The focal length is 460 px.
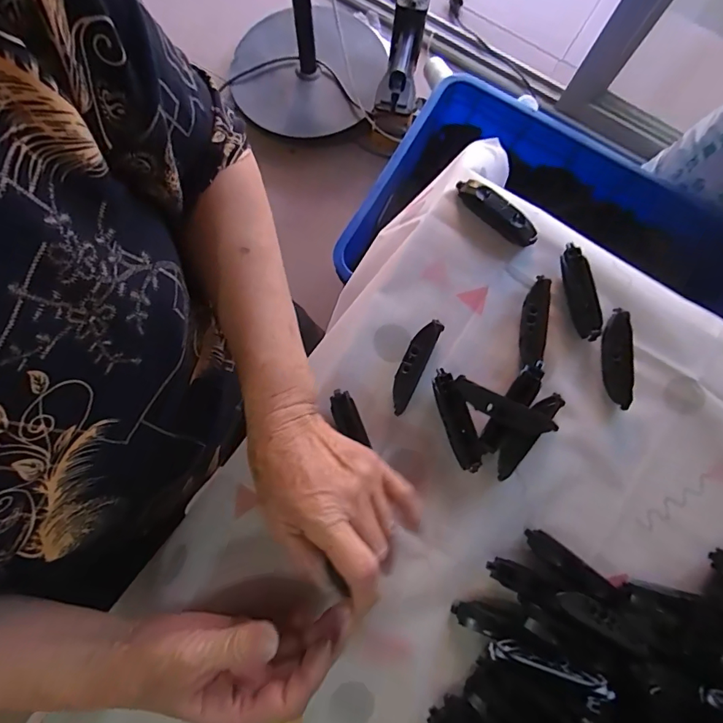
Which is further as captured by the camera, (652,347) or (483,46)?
(483,46)

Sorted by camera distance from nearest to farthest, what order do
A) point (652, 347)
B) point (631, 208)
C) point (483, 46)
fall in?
point (652, 347)
point (631, 208)
point (483, 46)

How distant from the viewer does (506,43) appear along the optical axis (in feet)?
3.71

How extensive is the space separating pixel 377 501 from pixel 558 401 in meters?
0.17

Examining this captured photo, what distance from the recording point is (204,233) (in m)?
0.33

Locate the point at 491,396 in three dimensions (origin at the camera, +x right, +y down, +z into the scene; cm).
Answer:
(9.8, 2.6, 34.7)

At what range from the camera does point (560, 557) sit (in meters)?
0.35

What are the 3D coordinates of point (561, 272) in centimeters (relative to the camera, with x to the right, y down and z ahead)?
(17.1, -7.6, 39.3)

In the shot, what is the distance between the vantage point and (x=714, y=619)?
0.33m

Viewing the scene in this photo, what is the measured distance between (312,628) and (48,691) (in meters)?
0.16

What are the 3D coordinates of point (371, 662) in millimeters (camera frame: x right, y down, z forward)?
(7, 219, 334)

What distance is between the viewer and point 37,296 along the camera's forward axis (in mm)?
206

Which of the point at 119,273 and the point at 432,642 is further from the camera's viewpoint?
the point at 432,642

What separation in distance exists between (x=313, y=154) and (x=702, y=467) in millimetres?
953

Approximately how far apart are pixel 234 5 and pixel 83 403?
1.27 m

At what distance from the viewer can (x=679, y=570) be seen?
1.183 ft

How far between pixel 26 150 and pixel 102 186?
0.04 metres

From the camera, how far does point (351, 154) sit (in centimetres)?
104.8

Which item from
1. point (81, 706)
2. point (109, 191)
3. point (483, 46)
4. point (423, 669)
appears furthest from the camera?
point (483, 46)

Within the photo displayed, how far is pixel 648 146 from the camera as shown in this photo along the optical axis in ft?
3.21

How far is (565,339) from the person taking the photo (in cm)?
38.5

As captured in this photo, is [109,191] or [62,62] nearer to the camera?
[62,62]

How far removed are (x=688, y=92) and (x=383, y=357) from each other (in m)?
1.50
